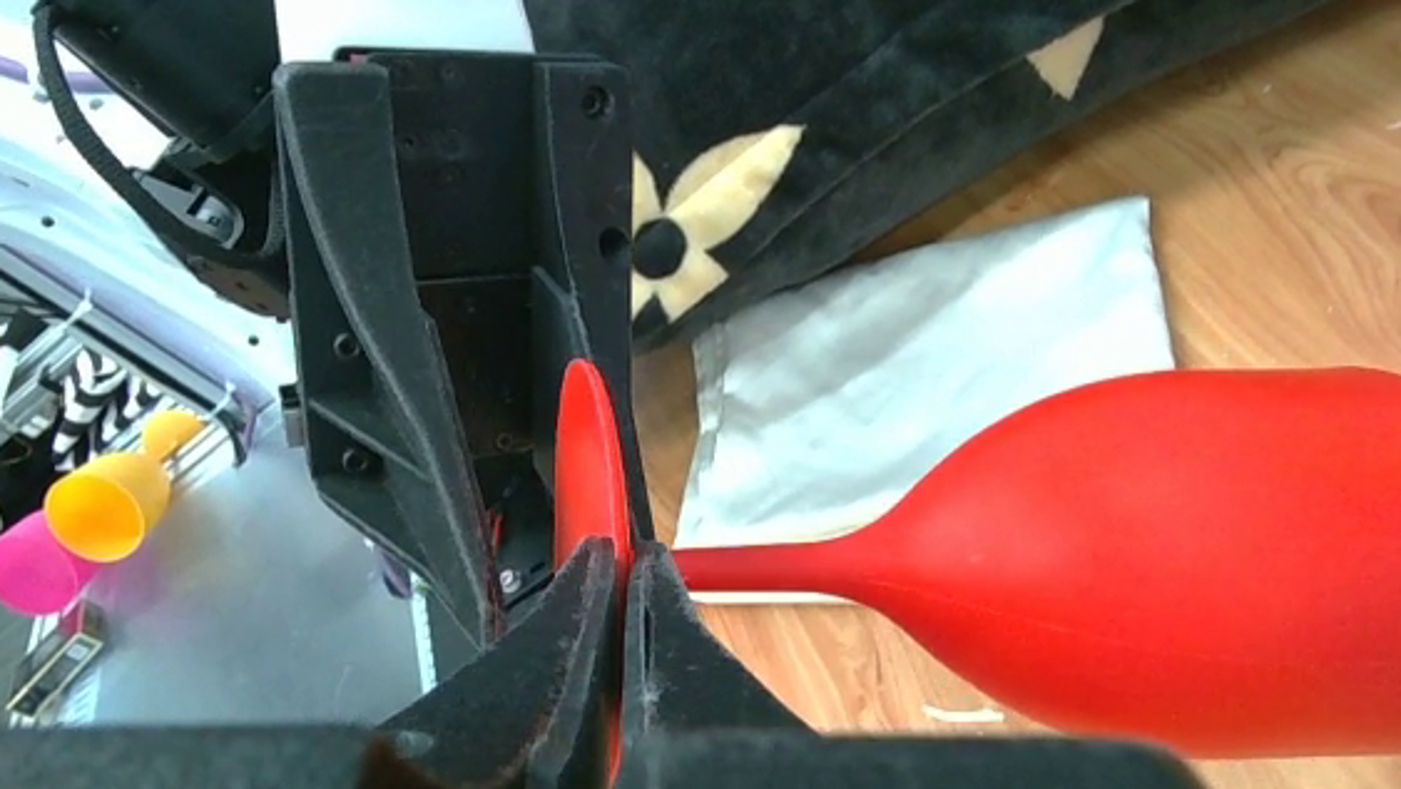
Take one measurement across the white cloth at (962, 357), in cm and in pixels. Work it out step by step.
Actual size ≈ 23.6 cm
Opposite edges: (696, 456), (1158, 285)
Apparent size = sqrt((1158 - 696)^2 + (456 - 285)^2) = 493 px
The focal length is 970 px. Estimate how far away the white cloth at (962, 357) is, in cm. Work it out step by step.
Depth = focal length * actual size / apparent size = 970 * 23.6 / 493 = 46.4 cm
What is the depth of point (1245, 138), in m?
0.466
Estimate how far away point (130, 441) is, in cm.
102.3
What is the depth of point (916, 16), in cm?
42.0
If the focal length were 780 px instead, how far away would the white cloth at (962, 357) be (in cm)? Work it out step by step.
Depth = focal length * actual size / apparent size = 780 * 23.6 / 493 = 37.3 cm
